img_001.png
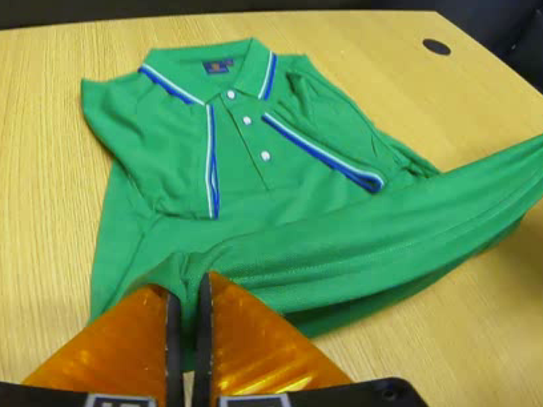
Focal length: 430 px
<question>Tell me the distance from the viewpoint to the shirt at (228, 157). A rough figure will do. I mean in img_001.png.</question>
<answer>The estimated depth of the shirt at (228, 157) from the camera is 0.37m.</answer>
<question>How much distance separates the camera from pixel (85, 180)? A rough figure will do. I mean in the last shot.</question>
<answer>The camera's distance to pixel (85, 180) comes out to 0.33m.</answer>
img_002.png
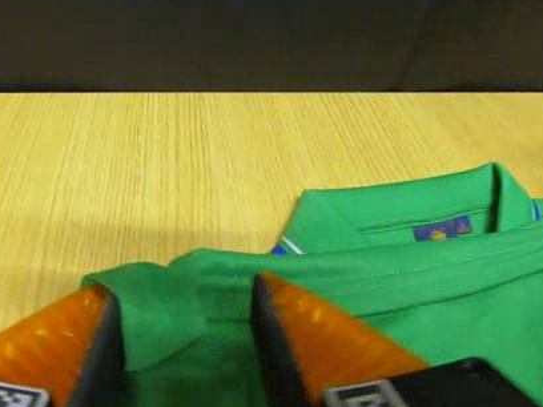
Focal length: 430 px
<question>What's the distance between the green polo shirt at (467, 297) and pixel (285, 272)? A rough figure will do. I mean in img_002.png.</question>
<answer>Straight-line distance, the green polo shirt at (467, 297) to pixel (285, 272): 0.09m.</answer>
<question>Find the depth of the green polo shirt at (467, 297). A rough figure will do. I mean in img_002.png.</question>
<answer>The distance between the lens and the green polo shirt at (467, 297) is 0.18m.</answer>
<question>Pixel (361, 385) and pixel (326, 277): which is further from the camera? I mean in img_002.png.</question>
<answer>Seen from the camera, of pixel (361, 385) and pixel (326, 277) the further one is pixel (326, 277).</answer>
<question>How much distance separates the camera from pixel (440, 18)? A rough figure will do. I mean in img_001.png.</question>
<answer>The z-distance from the camera to pixel (440, 18) is 0.71m.</answer>
